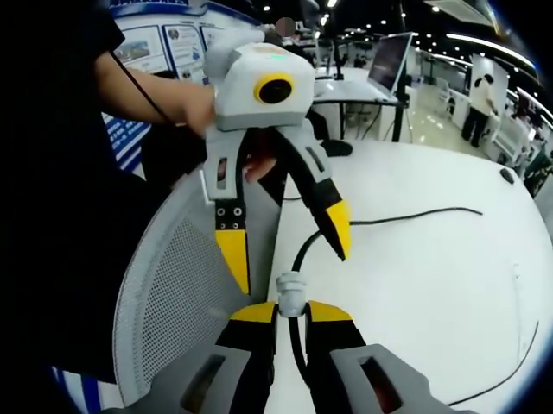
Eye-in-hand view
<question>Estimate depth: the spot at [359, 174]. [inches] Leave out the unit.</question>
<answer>16.3</answer>
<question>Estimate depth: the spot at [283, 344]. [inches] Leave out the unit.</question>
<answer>8.2</answer>
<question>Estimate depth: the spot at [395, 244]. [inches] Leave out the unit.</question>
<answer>11.0</answer>
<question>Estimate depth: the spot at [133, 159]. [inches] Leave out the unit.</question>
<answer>40.4</answer>
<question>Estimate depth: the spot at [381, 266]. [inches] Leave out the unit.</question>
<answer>10.2</answer>
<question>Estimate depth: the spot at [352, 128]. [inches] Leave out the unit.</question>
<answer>85.2</answer>
